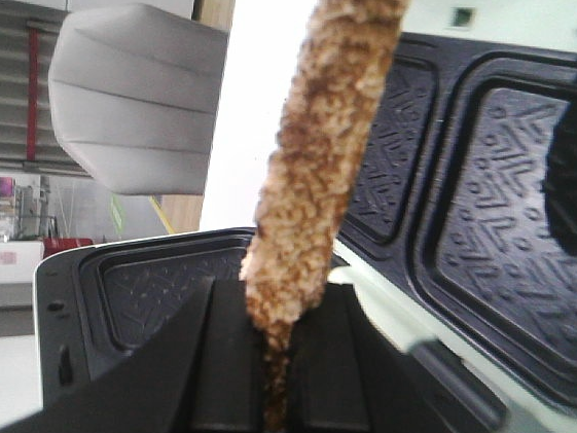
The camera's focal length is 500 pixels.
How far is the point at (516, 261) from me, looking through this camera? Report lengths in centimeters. 23.4 cm
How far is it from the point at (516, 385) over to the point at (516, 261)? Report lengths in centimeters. 5.4 cm
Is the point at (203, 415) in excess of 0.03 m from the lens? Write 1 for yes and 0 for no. 1
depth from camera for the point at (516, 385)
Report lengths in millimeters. 226 mm
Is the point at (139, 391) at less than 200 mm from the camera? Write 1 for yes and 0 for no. 1
